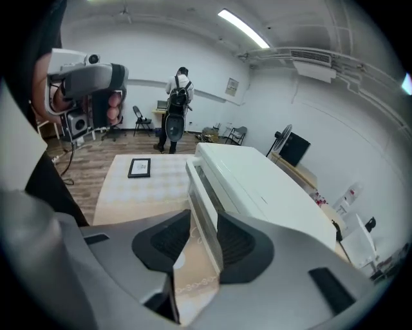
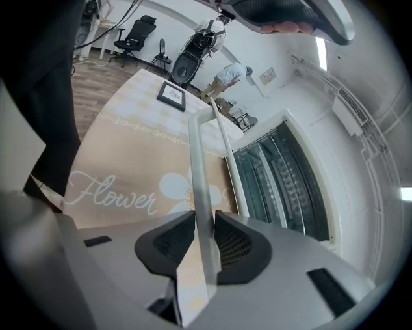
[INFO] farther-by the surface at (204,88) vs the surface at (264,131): 7 ft
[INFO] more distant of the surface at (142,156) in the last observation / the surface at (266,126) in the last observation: The surface at (266,126) in the last observation
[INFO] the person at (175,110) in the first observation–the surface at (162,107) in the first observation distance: 4 ft
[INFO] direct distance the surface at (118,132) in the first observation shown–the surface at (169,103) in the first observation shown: 7 ft
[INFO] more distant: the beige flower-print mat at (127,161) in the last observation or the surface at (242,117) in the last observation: The surface at (242,117) in the last observation
